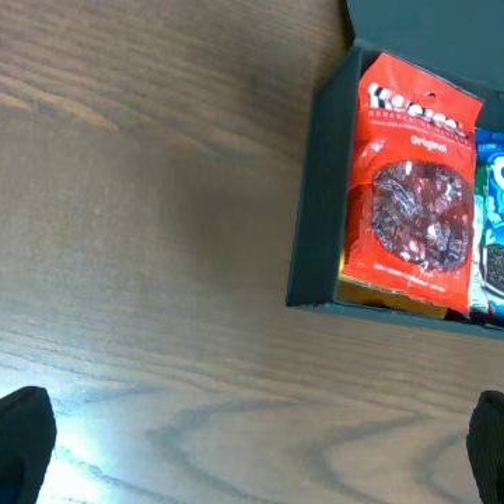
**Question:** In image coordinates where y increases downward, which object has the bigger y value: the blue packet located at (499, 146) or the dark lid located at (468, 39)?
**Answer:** the blue packet

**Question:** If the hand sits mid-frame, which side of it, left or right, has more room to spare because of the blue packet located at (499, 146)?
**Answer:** left

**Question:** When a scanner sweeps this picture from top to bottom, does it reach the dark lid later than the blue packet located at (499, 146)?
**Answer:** no

